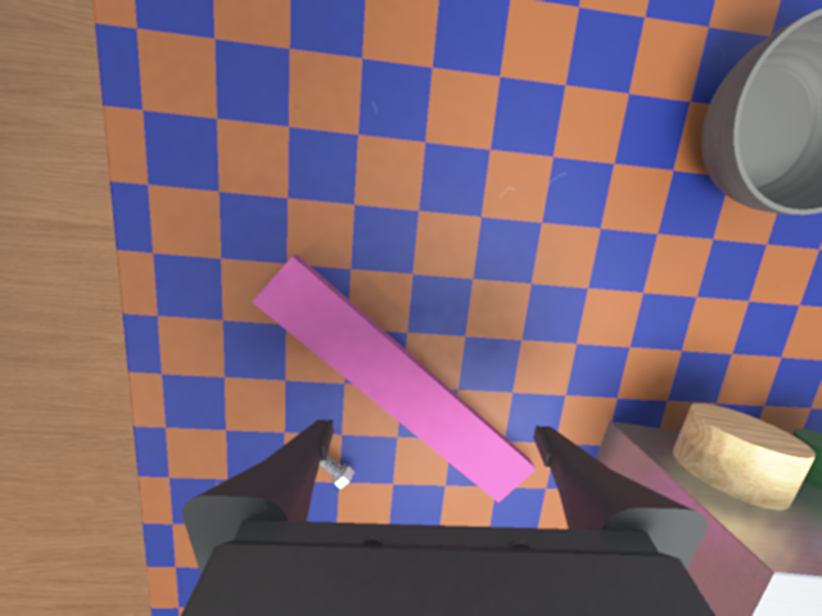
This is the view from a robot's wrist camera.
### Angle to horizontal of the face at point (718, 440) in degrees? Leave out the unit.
70

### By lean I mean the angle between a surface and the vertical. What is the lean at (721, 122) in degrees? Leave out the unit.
6

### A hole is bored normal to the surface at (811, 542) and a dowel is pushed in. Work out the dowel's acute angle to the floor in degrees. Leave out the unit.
0

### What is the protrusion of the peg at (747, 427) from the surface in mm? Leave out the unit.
22

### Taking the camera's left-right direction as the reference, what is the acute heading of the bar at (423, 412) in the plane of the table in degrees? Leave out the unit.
44

